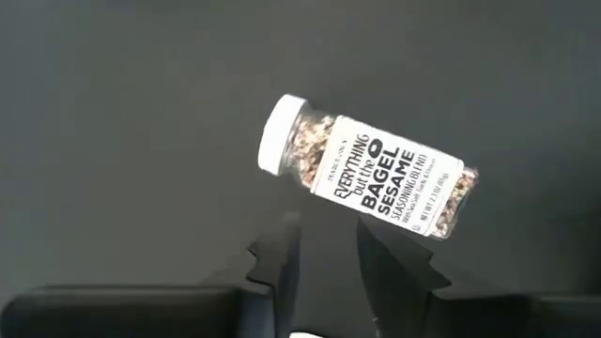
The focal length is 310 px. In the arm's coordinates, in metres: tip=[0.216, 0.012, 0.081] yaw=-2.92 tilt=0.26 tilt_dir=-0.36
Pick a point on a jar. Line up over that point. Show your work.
Jar: at (368, 169)
Going straight down, the gripper lands at: (342, 188)
Offset right in the picture ≈ 0.012 m
Offset up in the picture ≈ 0.010 m
Picture right, in the arm's axes = (cos(yaw), sin(yaw)) = (cos(-2.92), sin(-2.92)) = (-0.976, -0.220)
Picture up, in the arm's axes = (-sin(yaw), cos(yaw)) = (0.220, -0.976)
Move = offset right × picture right + offset up × picture up = 0.012 × (-0.976, -0.220) + 0.010 × (0.220, -0.976) = (-0.010, -0.012) m
New position = tip + move = (0.216, 0.012) + (-0.010, -0.012) = (0.206, 0.000) m
Distance to move = √((-0.010)² + (-0.012)²) = 0.016 m
Lined up to begin with (within 0.02 m)? 0.016 < 0.02, so yes
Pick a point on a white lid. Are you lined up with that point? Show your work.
White lid: at (280, 121)
Going straight down, the gripper lands at: (342, 188)
Offset right in the picture ≈ -0.032 m
Offset up in the picture ≈ 0.032 m
Picture right, in the arm's axes = (cos(yaw), sin(yaw)) = (cos(-2.92), sin(-2.92)) = (-0.976, -0.220)
Picture up, in the arm's axes = (-sin(yaw), cos(yaw)) = (0.220, -0.976)
Move = offset right × picture right + offset up × picture up = -0.032 × (-0.976, -0.220) + 0.032 × (0.220, -0.976) = (0.038, -0.024) m
New position = tip + move = (0.216, 0.012) + (0.038, -0.024) = (0.254, -0.012) m
Distance to move = √(0.038² + (-0.024)²) = 0.045 m
Lined up (within 0.02 m)? 0.045 ≥ 0.02, so no
